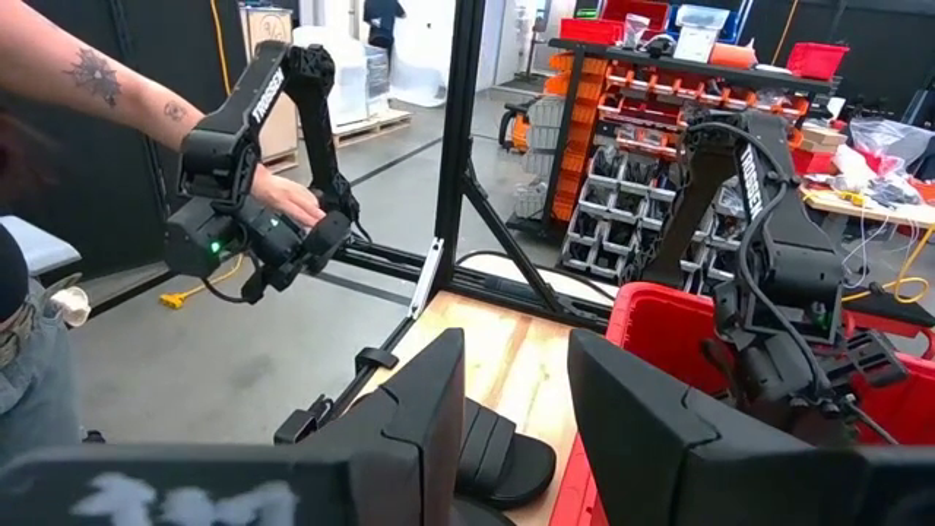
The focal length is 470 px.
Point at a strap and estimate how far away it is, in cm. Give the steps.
Position in the image: (488, 431)
Opposite edges: (482, 492), (490, 410)
Span in pixels = √((490 - 482)² + (492 - 410)²) = 82 px
True span ≈ 9.6 cm
Distance from the camera = focal length × true span / span in pixels = 470 × 9.6 / 82 = 55.0 cm
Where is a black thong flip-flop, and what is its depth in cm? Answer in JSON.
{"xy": [507, 460], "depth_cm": 55.6}
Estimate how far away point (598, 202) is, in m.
2.305
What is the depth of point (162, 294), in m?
2.005
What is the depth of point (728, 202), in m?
2.108
